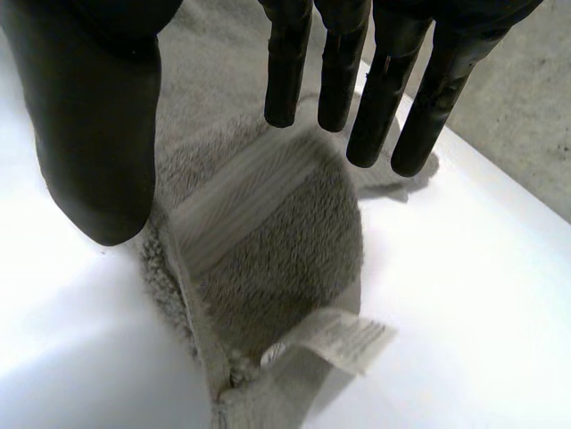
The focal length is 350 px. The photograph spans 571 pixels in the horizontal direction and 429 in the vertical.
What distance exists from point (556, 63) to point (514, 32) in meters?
0.079

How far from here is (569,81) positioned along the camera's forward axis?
0.509 metres

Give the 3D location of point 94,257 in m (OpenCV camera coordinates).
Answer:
(-0.128, 0.032, 0.238)

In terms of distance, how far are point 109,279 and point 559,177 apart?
63.1 centimetres

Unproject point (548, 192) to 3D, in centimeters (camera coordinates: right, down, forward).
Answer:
(42.1, -3.0, 55.0)

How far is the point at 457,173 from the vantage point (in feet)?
1.557

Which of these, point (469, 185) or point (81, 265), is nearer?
point (81, 265)

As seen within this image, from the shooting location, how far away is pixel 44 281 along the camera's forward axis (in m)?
0.219

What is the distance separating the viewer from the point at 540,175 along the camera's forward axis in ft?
1.818

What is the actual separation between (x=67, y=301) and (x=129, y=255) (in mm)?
47

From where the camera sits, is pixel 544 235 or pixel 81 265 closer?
pixel 81 265

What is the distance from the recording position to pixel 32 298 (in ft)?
0.694

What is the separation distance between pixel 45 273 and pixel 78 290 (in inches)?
0.96

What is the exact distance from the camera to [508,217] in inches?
17.26

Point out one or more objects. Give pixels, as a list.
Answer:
- label [343,340]

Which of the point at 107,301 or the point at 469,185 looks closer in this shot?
the point at 107,301

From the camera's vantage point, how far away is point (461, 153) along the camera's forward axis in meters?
0.553

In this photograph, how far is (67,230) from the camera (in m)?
0.242
